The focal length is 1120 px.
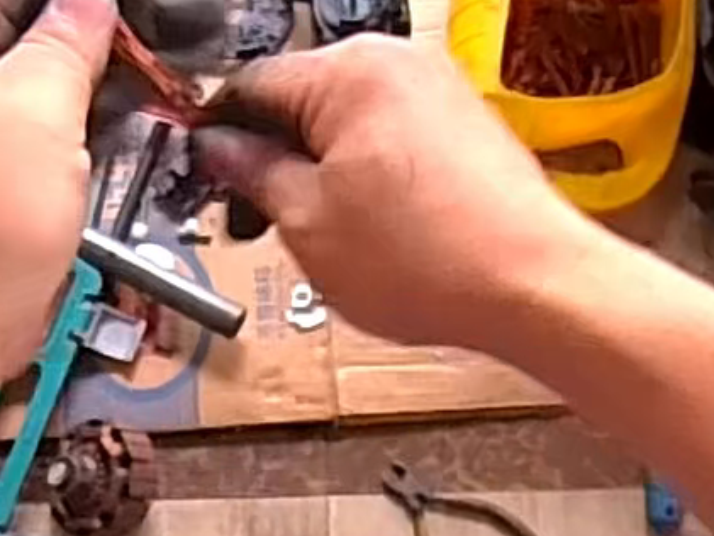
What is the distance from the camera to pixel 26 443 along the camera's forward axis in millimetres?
776

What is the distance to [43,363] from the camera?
0.791 meters

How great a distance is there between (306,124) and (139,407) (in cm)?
54.3

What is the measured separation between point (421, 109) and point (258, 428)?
545mm

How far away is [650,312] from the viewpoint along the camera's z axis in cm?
27.1

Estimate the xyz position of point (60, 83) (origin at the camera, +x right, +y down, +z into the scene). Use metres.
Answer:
(-0.076, -0.047, 0.285)

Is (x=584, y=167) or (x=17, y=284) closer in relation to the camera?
(x=17, y=284)

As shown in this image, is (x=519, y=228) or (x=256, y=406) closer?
(x=519, y=228)

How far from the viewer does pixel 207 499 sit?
80.0cm

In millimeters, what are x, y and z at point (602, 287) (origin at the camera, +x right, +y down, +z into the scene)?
(60, 5, 275)

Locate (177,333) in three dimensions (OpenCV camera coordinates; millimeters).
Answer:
(-133, 48, 827)

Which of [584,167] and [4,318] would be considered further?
[584,167]

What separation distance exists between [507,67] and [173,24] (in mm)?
557

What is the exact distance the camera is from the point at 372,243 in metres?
0.285

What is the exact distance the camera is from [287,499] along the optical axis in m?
0.802

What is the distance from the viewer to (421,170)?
0.286 meters

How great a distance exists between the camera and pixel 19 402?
31.12 inches

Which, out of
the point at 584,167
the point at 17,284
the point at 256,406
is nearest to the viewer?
the point at 17,284

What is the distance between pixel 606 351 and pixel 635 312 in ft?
0.038

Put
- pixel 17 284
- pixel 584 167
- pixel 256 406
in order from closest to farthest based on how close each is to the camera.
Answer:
1. pixel 17 284
2. pixel 256 406
3. pixel 584 167

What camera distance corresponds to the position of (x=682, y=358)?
269 mm

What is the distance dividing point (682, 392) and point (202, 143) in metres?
0.157

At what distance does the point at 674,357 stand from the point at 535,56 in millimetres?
643
